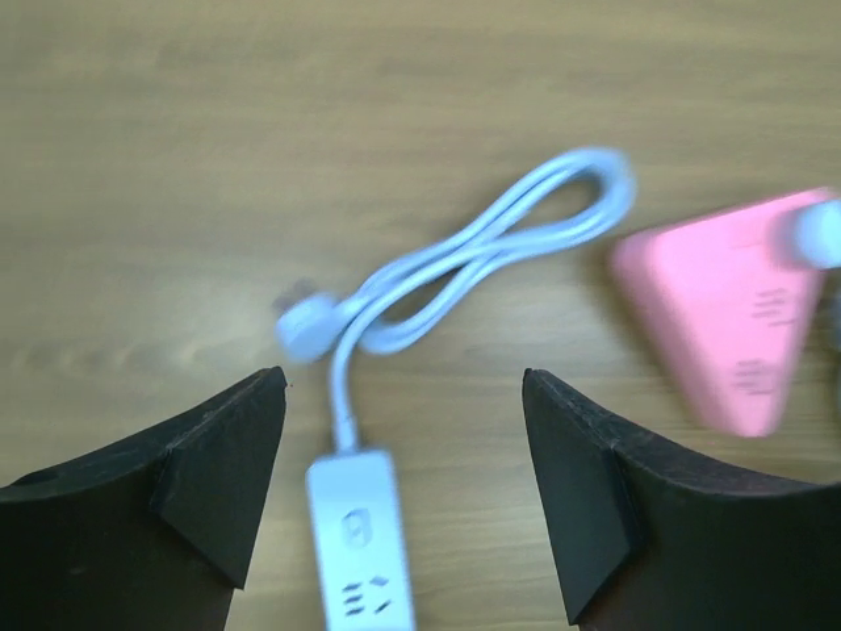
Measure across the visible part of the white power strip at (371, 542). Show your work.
Real size ≈ 4.4 cm
Endpoints: (316, 550), (402, 538)
Size in the image = √((402 − 316)² + (550 − 538)²) = 87 px
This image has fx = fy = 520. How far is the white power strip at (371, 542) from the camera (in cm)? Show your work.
Depth = focal length × real size / size in the image = 520 × 4.4 / 87 = 26.3 cm
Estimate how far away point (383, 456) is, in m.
0.266
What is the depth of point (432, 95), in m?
0.299
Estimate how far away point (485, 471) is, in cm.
30.0
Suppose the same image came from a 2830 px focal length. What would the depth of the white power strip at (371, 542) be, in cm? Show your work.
Depth = focal length × real size / size in the image = 2830 × 4.4 / 87 = 143.1 cm
